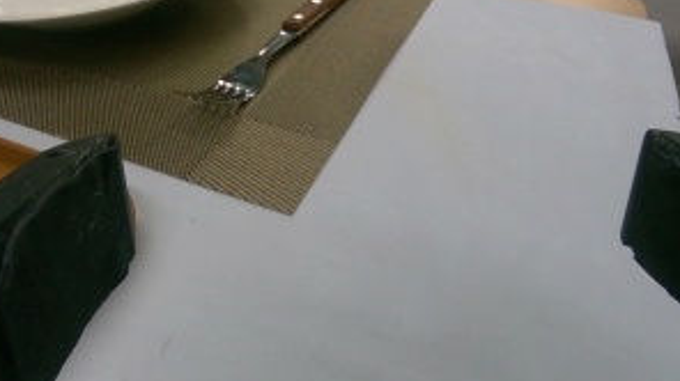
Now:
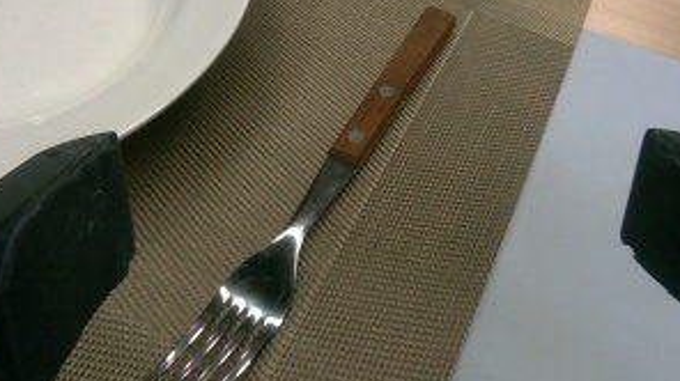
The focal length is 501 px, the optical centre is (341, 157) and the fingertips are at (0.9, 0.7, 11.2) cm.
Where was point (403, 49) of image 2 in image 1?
out of view
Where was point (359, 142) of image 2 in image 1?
[300, 19]
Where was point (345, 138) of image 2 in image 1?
[292, 18]
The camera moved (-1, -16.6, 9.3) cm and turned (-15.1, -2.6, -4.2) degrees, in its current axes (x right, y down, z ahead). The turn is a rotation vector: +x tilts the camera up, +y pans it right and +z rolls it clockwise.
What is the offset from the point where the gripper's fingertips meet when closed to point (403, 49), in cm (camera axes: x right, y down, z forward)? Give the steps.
In image 1: out of view, so can't triangulate
Depth ≈ 22.6 cm
Right of the camera = (x - centre x) * depth / focal length = (403 - 341) * 22.6 / 501 = 2.8 cm
Down from the camera = (y - centre y) * depth / focal length = (49 - 157) * 22.6 / 501 = -4.9 cm
Offset = (right, down, depth) - fingertips = (2.8, -4.9, 22.6) - (0.9, 0.7, 11.2) = (1.9, -5.6, 11.4) cm
Would the fingertips close on that exact spot? no
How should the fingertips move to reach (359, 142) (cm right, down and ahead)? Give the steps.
In image 1: (300, 19)
Lens distortion: small
With the camera's turn undone = (300, 19) rotated by (15.1, 2.6, 4.2) degrees = (336, -140)
Disparity in y = -140 - 142 = -282 px
Pixels from centre = -140 - 157 = -297 px
Depth = (focal length * move down - pixels from centre * move ahead) / disparity = (501 * (-16.6) - (-297) * 9.3) / (-282) = (-8316.6 - (-2762.1)) / (-282) = -5554.5 / (-282) = 19.7 cm
Right of the camera = (x - centre x) * depth / focal length = (359 - 341) * 19.7 / 501 = 0.7 cm
Down from the camera = (y - centre y) * depth / focal length = (142 - 157) * 19.7 / 501 = -0.6 cm
Offset = (right, down, depth) - fingertips = (0.7, -0.6, 19.7) - (0.9, 0.7, 11.2) = (-0.2, -1.3, 8.5) cm
Would the fingertips close on that exact spot? no
